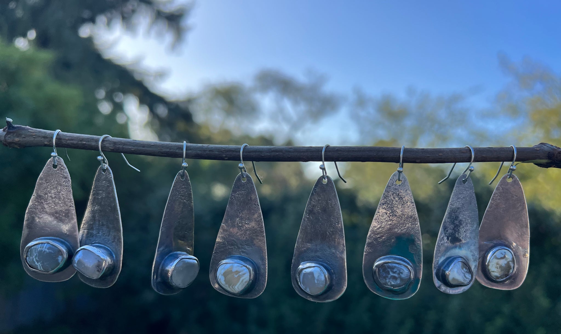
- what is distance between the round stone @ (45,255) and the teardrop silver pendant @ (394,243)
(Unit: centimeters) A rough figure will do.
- 12 cm or so.
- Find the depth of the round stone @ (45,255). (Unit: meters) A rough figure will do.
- Estimated at 0.15 m.
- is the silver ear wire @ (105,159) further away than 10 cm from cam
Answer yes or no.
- yes
